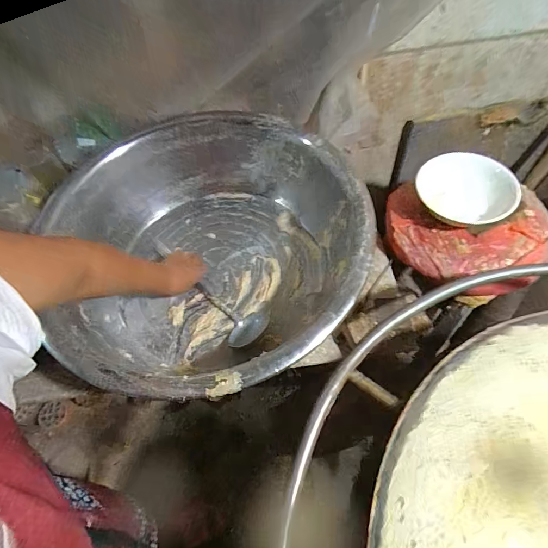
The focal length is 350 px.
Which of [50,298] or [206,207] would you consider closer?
[50,298]

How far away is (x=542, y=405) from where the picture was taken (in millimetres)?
406

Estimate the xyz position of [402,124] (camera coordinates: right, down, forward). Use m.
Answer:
(0.333, -0.386, 0.900)

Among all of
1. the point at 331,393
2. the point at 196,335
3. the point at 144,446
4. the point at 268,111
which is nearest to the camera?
the point at 331,393

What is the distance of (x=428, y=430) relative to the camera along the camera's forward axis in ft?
1.32

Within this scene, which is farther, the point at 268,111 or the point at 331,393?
the point at 268,111

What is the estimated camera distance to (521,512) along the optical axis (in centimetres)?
35.2

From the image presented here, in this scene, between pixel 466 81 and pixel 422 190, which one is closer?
pixel 422 190

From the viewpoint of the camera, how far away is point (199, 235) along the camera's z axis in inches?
32.99

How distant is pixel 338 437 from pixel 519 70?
1.07 meters

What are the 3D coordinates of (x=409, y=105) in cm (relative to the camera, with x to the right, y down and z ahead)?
(33.8, -42.2, 87.1)

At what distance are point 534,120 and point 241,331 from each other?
0.91m

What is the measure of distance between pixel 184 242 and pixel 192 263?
141mm

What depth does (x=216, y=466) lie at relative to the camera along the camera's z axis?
1211mm

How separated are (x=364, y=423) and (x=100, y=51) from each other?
112.0 centimetres

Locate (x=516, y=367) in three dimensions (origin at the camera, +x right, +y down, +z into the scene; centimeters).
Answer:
(30.1, 11.7, 43.2)

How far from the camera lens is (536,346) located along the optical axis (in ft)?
1.45

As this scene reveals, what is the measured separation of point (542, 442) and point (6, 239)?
0.62m

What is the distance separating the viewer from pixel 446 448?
1.289ft

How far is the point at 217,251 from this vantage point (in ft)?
2.67

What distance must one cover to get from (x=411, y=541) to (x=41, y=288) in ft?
1.56

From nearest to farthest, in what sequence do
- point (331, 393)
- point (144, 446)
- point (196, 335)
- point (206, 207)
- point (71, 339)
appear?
point (331, 393)
point (71, 339)
point (196, 335)
point (206, 207)
point (144, 446)

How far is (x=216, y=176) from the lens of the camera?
86.6 centimetres
